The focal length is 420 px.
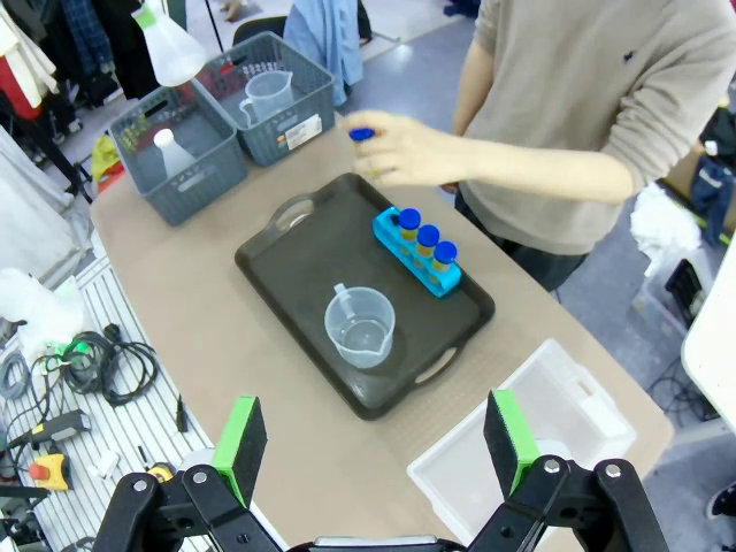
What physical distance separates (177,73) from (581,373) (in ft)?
2.399

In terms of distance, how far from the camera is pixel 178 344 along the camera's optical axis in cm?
68.8

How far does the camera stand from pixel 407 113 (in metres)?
2.117

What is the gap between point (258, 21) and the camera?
6.182 feet

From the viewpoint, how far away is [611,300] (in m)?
1.624

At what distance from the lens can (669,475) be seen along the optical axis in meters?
1.290

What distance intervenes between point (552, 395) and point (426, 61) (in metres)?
2.313

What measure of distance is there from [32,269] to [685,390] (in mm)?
3149

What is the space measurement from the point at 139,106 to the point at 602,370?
3.586 ft

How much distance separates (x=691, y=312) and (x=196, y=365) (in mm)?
1753

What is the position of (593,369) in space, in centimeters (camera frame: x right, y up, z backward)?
(37.9, -14.5, -62.4)

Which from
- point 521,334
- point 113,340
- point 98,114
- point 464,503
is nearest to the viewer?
point 464,503

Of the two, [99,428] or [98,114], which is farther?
[98,114]

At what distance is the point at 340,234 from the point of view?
29.81 inches

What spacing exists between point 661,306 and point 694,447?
661 mm

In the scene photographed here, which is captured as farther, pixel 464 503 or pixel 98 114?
pixel 98 114

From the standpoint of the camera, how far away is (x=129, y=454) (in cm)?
73.1

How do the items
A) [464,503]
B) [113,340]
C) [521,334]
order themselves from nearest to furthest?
[464,503], [521,334], [113,340]

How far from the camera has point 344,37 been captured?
1.702 m

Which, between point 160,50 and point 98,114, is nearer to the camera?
point 160,50

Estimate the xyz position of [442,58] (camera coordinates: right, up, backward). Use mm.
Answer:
(460, 1416, -2336)

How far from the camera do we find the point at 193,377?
2.170 feet

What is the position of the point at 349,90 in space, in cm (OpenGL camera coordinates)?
(-10.0, 97.9, -196.1)
